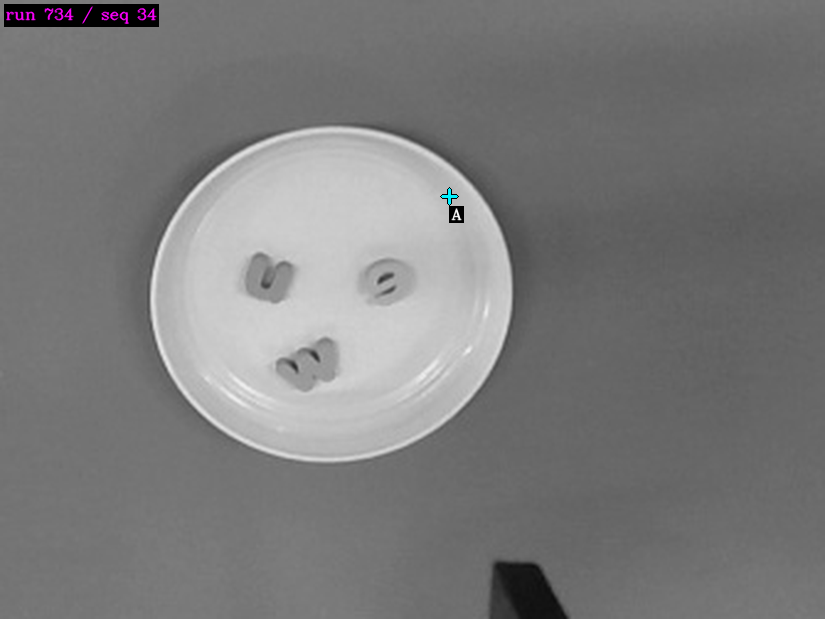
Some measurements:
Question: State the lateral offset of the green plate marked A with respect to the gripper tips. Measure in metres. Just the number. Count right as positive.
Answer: +0.105

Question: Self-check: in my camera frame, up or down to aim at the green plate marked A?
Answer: up

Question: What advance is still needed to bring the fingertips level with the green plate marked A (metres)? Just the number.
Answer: 0.357

